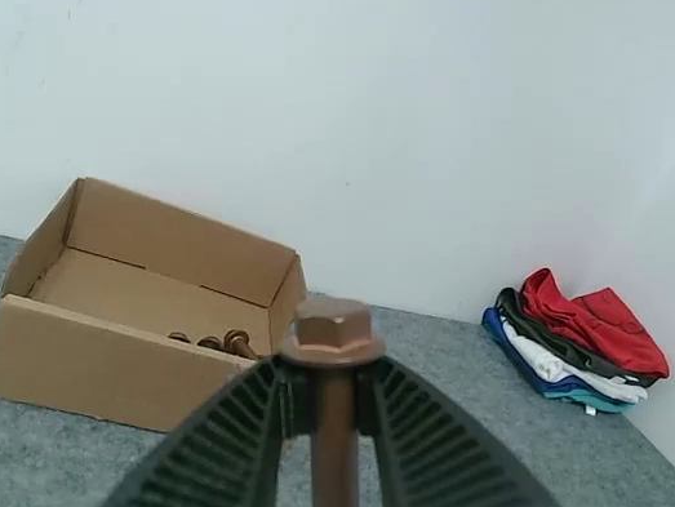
### I want to know how far the surface at (x=191, y=80) is from the surface at (x=604, y=381). In cm, please.
About 53.6cm.

### I want to know how far the surface at (x=503, y=254) is from the surface at (x=409, y=120). In cm, please.
About 23.7cm.

### I want to know how far the surface at (x=211, y=316) is from the surface at (x=520, y=428). In cm, please.
About 32.3cm.

### I'd like the distance from the camera to the surface at (x=520, y=428). In cm, please.
About 57.2cm.

### how far away is the surface at (x=211, y=316) from the camera in this shot
In cm, please.
About 49.8cm.

### So how far away from us is the surface at (x=604, y=381) in this picture, in cm?
About 65.0cm.

### ok so the surface at (x=394, y=487) and the surface at (x=191, y=80), which one is further away from the camera in this shot
The surface at (x=191, y=80).

